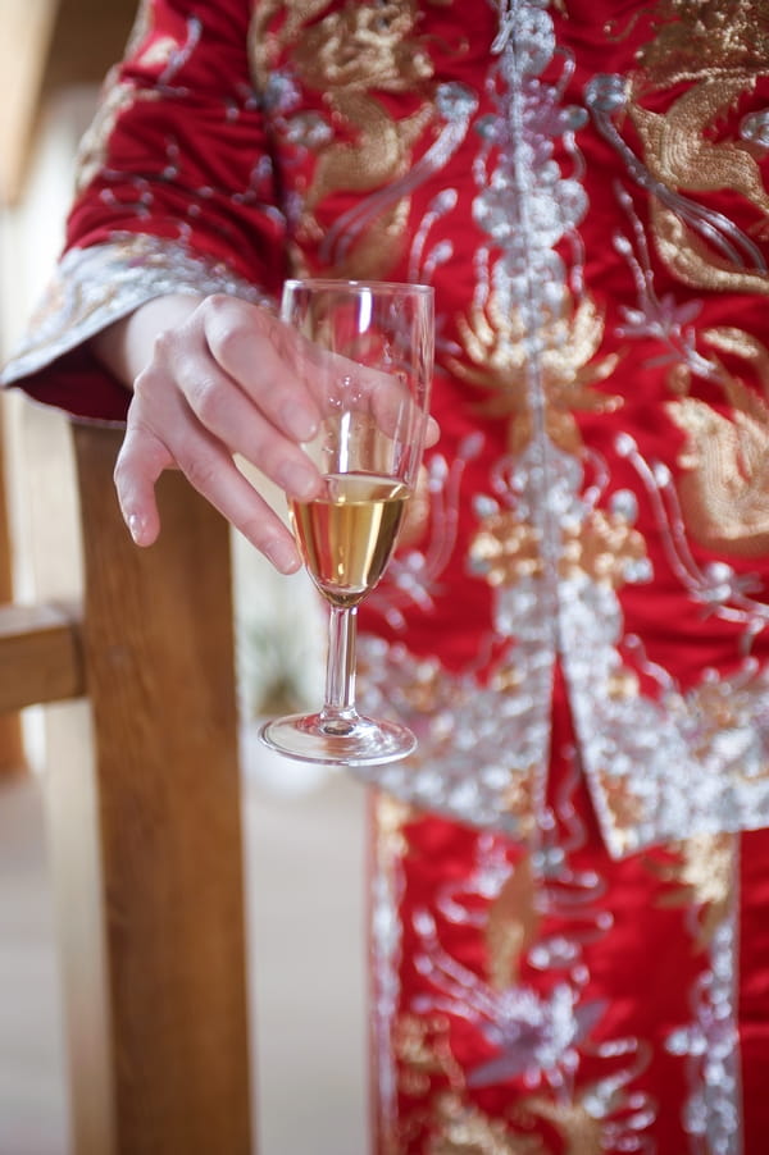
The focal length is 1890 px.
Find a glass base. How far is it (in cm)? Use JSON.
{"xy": [337, 739], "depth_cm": 68.6}
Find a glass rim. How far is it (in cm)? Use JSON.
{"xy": [359, 284], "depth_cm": 63.7}
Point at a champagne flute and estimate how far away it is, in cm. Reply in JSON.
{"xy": [355, 483], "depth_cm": 64.8}
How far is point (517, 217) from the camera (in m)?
0.830
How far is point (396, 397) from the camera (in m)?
0.646
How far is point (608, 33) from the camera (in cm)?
77.2
